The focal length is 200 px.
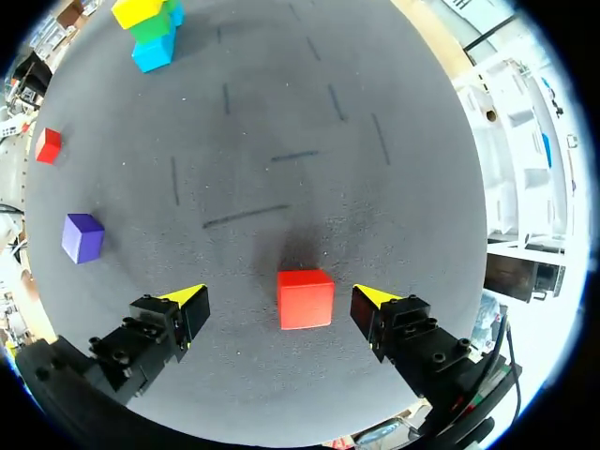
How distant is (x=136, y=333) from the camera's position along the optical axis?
4.8 cm

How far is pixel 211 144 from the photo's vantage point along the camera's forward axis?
0.126 metres

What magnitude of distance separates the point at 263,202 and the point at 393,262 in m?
0.115

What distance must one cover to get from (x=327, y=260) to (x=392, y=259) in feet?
0.191

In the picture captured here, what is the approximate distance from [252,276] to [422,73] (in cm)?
28.5

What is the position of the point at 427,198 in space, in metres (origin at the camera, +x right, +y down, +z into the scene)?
(0.127, -0.019, 0.148)

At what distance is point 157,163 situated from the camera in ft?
0.398

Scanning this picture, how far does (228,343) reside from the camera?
0.131 meters

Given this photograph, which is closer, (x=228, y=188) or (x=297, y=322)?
(x=297, y=322)

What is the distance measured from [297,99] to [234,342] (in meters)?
0.196

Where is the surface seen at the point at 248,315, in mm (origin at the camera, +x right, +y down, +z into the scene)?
(-28, 72, 133)

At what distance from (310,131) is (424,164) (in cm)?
11.1

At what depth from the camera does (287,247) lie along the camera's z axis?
5.28 inches

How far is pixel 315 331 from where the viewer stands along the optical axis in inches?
5.48

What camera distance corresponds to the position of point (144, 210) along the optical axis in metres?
0.121

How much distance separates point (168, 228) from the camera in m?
0.124

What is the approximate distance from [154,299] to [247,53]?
0.191 meters

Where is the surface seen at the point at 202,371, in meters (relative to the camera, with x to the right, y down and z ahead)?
(-0.078, 0.141, 0.129)

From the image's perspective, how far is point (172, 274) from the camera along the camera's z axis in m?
0.125

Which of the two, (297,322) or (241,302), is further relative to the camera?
(241,302)
